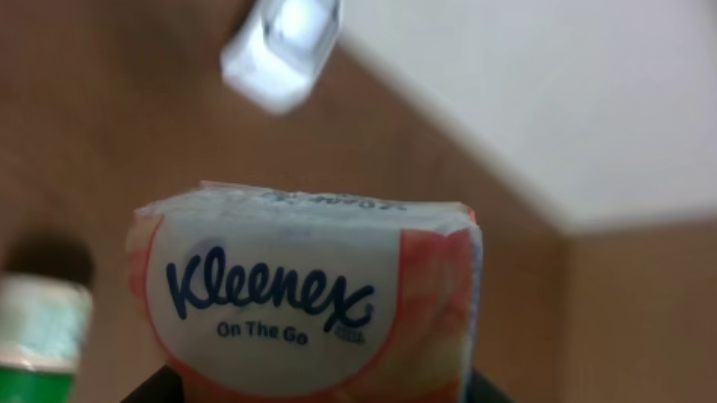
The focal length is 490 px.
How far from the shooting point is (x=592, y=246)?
39.48 inches

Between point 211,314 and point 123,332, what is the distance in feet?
1.320

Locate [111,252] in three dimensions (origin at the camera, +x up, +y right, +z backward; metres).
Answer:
(-0.045, -0.218, -0.414)

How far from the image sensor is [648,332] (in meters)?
0.883

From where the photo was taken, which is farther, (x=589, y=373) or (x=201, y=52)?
(x=589, y=373)

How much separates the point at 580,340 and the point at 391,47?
2.166ft

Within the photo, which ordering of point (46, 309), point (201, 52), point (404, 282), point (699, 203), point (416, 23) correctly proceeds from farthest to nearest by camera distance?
point (699, 203) → point (416, 23) → point (201, 52) → point (46, 309) → point (404, 282)

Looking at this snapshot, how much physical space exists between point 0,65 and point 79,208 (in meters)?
0.131

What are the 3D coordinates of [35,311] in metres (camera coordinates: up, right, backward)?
(-0.078, -0.228, -0.325)

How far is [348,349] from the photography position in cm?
6.8

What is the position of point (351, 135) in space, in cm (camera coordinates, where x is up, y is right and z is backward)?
(8.6, -1.1, -64.9)

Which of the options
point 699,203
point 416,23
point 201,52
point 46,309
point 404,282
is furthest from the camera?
point 699,203

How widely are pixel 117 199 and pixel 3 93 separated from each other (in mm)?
123

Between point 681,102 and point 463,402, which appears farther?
point 681,102

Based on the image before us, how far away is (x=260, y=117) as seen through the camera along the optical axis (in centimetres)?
55.1

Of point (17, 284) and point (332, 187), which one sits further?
point (332, 187)

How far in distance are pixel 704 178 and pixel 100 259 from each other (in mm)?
840

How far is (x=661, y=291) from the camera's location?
2.929ft

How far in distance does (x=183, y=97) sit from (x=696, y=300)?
0.861 meters

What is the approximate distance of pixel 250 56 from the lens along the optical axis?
0.485 meters

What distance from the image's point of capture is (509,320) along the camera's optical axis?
859 mm

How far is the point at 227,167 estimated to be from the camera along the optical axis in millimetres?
510

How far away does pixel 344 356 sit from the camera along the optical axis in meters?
0.068
